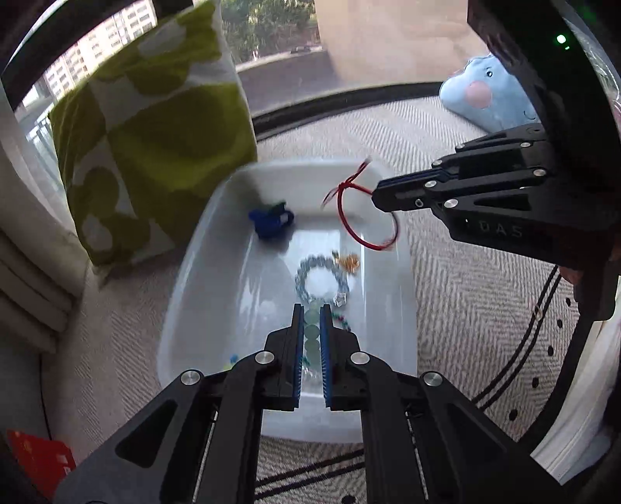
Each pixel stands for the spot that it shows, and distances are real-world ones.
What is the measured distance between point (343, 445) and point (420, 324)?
0.15m

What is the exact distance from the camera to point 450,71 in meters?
0.54

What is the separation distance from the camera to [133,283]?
301mm

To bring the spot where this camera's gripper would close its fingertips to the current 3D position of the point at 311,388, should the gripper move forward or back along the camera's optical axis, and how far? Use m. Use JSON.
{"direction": "forward", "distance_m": 0.072}

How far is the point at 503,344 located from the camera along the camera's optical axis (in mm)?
188

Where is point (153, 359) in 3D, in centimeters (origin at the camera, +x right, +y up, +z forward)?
(-19.8, -13.6, 23.3)

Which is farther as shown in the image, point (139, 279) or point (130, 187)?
point (139, 279)

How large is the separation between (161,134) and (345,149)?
305mm

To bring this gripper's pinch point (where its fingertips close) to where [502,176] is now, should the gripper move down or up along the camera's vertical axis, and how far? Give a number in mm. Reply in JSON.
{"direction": "up", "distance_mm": 69}

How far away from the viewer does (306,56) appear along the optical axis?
410 millimetres

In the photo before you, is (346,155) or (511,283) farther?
(346,155)

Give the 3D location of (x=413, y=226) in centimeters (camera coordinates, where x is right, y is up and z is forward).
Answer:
(13.5, 3.4, 29.1)

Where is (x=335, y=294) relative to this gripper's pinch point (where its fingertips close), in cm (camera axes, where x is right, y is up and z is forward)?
(2.7, -1.0, 12.4)

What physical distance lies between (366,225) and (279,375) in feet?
0.81

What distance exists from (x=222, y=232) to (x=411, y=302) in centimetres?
21.3

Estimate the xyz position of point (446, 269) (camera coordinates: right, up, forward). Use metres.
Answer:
(0.162, -0.020, 0.252)

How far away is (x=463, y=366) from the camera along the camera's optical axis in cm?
18.9

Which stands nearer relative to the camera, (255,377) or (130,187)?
(255,377)

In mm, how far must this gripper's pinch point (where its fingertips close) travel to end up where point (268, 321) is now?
130

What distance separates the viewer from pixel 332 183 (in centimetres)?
28.7

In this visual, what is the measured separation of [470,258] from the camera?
0.834 feet

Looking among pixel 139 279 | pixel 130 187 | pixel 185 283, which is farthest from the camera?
pixel 139 279

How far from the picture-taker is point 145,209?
25.6 centimetres

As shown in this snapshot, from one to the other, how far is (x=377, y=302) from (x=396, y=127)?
0.39 m

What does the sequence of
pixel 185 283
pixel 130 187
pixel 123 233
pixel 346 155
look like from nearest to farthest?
pixel 185 283, pixel 130 187, pixel 123 233, pixel 346 155

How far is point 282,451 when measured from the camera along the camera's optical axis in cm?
17.0

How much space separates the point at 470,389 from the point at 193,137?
1.417 feet
